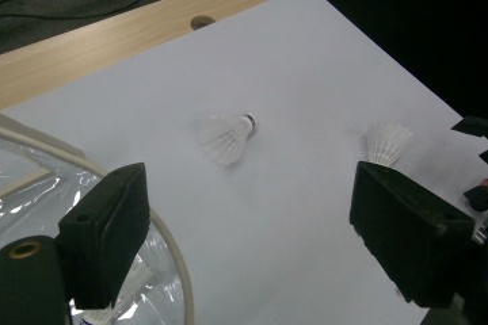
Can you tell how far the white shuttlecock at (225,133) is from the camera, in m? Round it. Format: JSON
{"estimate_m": 0.39}
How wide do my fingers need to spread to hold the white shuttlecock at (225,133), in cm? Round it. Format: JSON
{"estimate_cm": 6}
